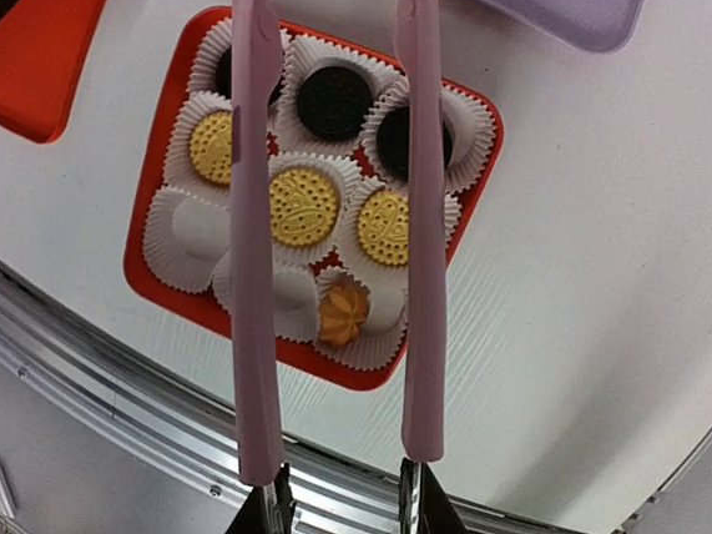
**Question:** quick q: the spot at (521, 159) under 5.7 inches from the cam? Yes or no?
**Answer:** no

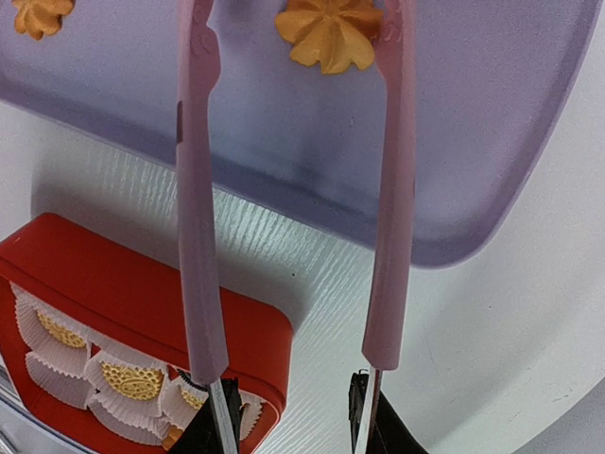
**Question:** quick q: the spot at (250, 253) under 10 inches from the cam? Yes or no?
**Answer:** yes

